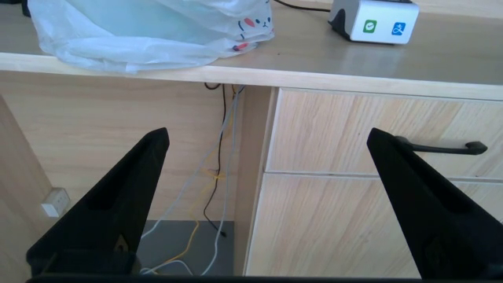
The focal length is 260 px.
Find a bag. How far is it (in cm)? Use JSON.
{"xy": [111, 35], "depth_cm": 24.0}
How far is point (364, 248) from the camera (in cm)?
52.5
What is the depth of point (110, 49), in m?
0.22
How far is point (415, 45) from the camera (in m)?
0.41
